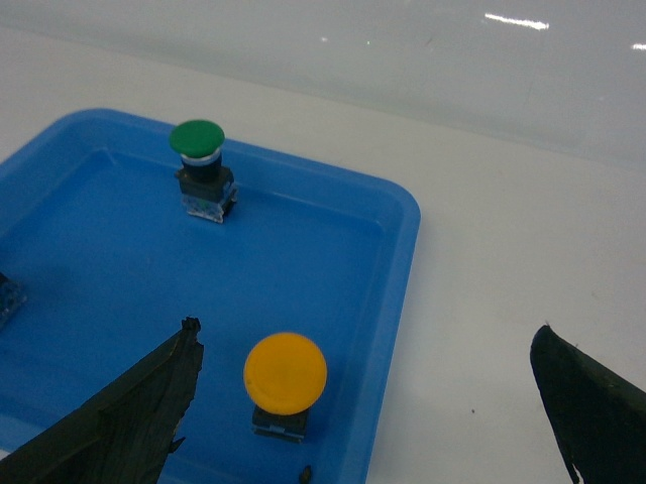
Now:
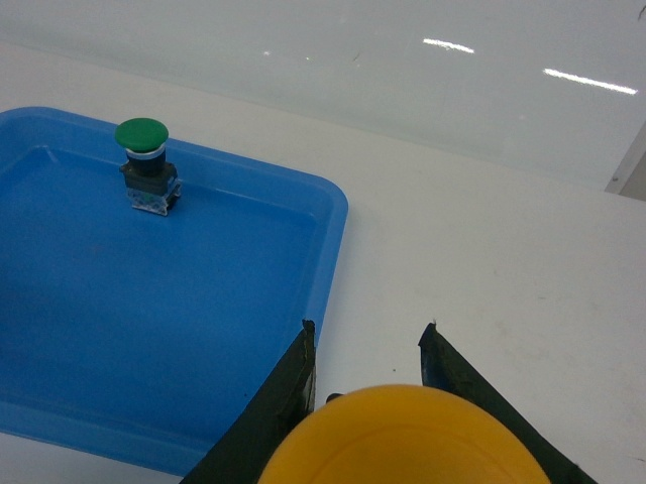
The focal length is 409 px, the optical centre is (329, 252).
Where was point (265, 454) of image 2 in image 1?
on the gripper
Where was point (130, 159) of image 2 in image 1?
[185, 165]
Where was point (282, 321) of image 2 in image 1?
[344, 346]
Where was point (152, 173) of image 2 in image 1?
[207, 179]
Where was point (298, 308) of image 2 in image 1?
[363, 332]
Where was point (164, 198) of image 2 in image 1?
[219, 204]
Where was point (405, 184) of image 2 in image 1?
[483, 185]
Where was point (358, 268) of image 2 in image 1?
[431, 285]
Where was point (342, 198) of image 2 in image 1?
[413, 205]
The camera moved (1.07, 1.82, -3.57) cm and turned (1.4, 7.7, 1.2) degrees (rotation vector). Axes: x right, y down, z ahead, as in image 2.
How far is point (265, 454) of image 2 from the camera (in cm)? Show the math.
Same point in image 1: it moves with the camera, so can't triangulate
Estimated depth: about 6.3 cm
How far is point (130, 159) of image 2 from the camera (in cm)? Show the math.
Same point in image 1: (185, 165)
Lens distortion: small
Without the rotation = (185, 165) rotated by (-1.4, -7.7, -1.2) degrees = (119, 174)
Disparity in y = 174 - 159 = 15 px
Pixels from centre = 174 - 252 = -78 px
Depth = (focal length * move down - pixels from centre * move ahead) / disparity = (409 * 1.82 - (-78) * (-3.57)) / 15 = (744.38 - 278.46) / 15 = 465.92 / 15 = 31.1 cm
